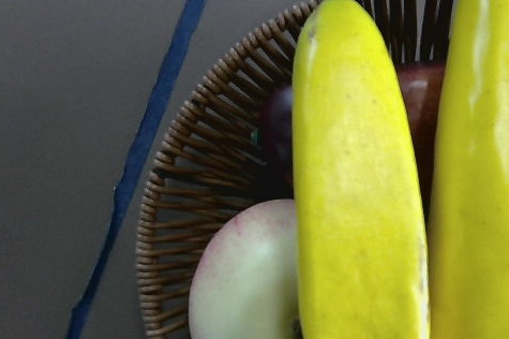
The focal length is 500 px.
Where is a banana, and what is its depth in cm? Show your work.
Location: (362, 265)
Edge pixels: (297, 211), (421, 206)
Apparent size = sqrt((421 - 297)^2 + (211 - 206)^2) = 124 px
True size: about 3.3 cm
Depth = focal length * true size / apparent size = 500 * 3.3 / 124 = 13.3 cm
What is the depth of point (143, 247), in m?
0.209
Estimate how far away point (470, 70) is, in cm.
15.0
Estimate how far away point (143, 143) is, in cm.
25.2
